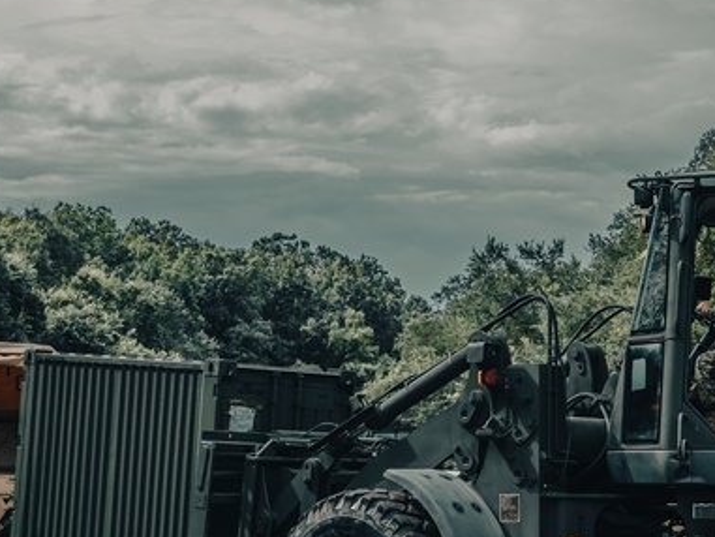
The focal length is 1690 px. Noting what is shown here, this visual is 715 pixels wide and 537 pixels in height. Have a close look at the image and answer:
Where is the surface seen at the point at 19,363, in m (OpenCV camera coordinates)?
(-4.31, 1.21, 21.54)

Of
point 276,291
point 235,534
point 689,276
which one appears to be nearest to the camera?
point 689,276

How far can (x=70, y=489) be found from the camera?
45.4 ft

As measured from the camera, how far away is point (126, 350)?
140ft

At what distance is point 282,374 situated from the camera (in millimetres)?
13651

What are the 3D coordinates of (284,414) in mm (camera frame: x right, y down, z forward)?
(-588, 1170, 13527)

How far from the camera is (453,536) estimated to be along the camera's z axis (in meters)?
10.5

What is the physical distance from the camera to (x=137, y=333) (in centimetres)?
4898

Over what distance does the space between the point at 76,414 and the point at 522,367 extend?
4.56 m

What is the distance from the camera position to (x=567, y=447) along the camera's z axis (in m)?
10.8

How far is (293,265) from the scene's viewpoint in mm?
64816

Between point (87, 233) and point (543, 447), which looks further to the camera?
point (87, 233)

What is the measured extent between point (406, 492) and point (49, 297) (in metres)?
35.2

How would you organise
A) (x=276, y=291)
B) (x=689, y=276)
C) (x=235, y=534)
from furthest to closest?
(x=276, y=291) → (x=235, y=534) → (x=689, y=276)

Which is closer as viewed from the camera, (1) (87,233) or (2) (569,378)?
(2) (569,378)

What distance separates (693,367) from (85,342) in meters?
34.6

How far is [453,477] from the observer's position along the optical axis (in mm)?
11043

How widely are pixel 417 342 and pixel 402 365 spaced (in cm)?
887

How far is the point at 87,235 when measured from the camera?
6691 centimetres

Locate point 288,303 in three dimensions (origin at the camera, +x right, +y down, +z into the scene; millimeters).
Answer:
(-2549, 1291, 62088)

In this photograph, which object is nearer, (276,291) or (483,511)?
(483,511)

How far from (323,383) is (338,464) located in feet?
6.74

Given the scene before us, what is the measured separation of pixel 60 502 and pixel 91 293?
114 feet
